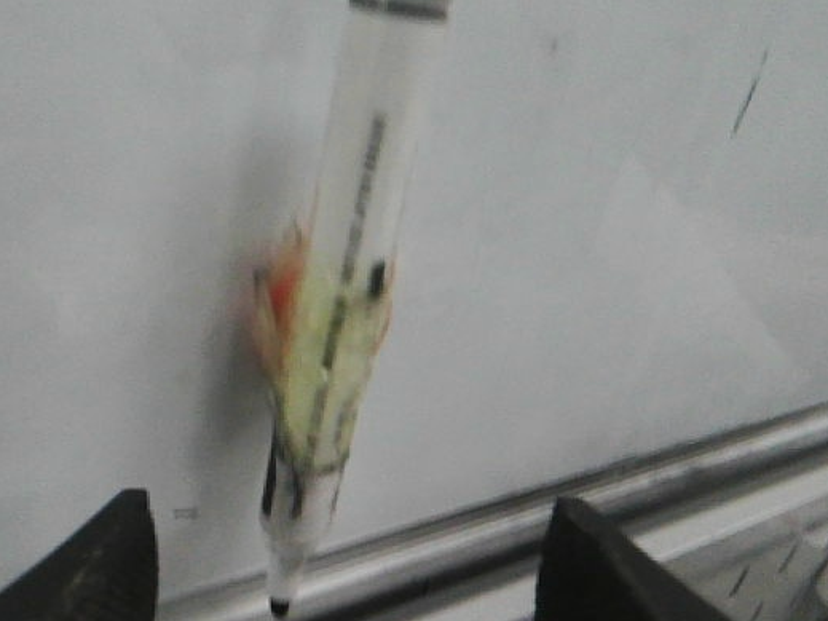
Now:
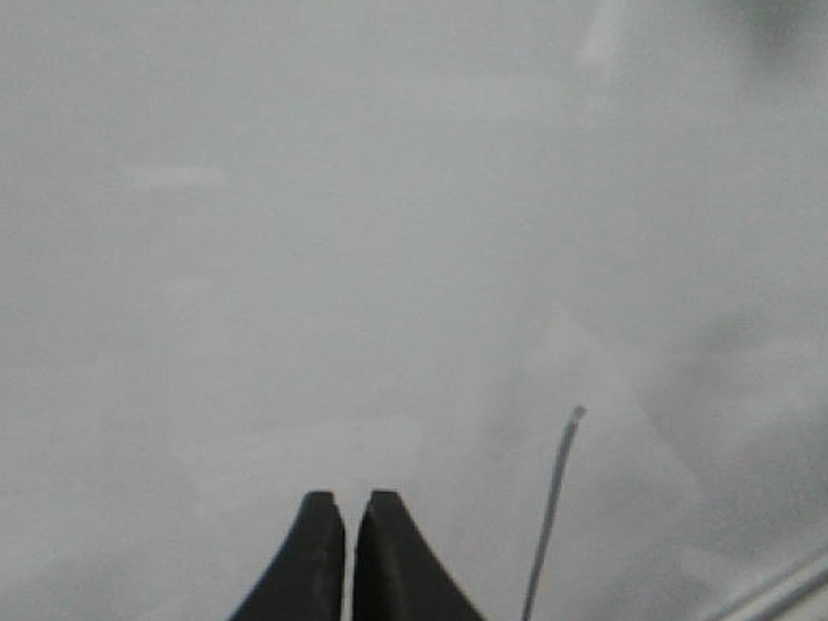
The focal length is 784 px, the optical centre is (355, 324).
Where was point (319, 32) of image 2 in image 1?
out of view
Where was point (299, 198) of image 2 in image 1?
out of view
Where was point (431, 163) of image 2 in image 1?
out of view
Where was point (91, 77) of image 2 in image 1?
out of view
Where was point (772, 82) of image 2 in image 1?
out of view
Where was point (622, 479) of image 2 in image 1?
[825, 124]
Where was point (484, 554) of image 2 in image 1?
[653, 157]
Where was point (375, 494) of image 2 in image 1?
on the gripper
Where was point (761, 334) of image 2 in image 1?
out of view
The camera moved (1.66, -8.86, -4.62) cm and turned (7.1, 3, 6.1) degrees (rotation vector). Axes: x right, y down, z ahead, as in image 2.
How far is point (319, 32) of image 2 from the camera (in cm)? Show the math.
In image 1: out of view, so can't triangulate
Estimated depth: about 14.9 cm
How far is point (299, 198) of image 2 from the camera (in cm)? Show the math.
In image 1: out of view, so can't triangulate
Estimated depth: about 15.7 cm
